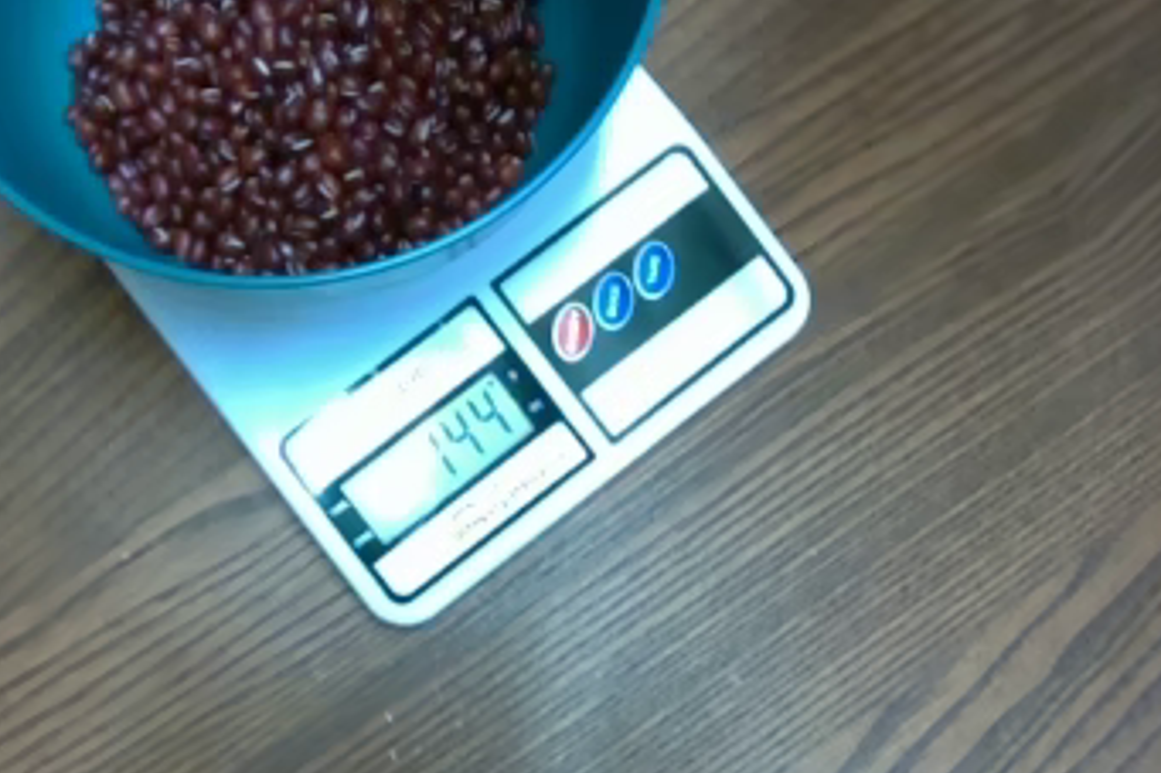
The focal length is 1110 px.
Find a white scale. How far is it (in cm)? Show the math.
Position in the image: (440, 396)
Endpoints: (257, 457), (692, 128)
Span in the image = sqrt((692 - 257)^2 + (457 - 128)^2) = 545 px
Actual span ≈ 15.1 cm
Distance from the camera = focal length * actual span / span in the image = 1110 * 15.1 / 545 = 30.8 cm
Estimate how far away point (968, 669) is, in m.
0.312
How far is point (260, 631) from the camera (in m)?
0.313
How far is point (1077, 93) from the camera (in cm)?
33.3
